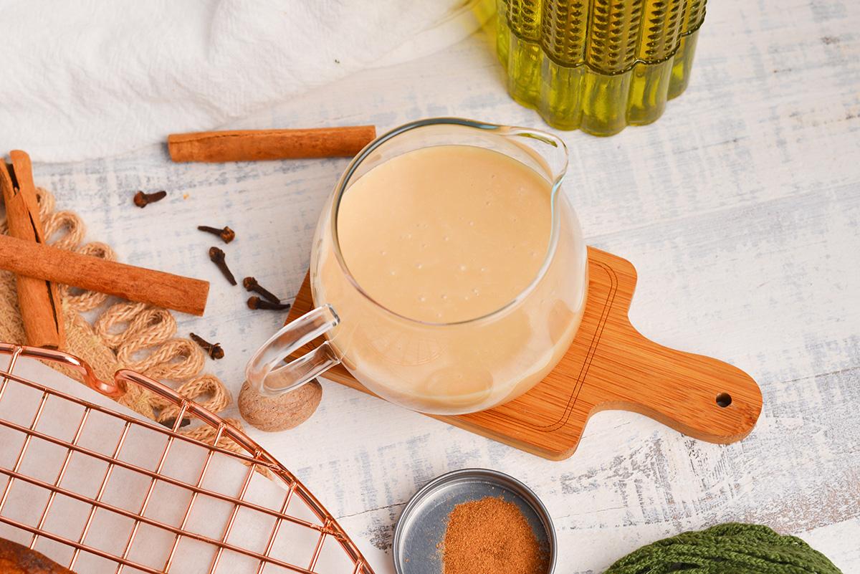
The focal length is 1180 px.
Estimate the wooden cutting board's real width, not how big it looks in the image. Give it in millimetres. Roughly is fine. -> About 77 mm.
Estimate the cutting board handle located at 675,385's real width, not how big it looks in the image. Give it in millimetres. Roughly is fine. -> About 27 mm.
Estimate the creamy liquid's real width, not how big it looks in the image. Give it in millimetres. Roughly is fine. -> About 70 mm.
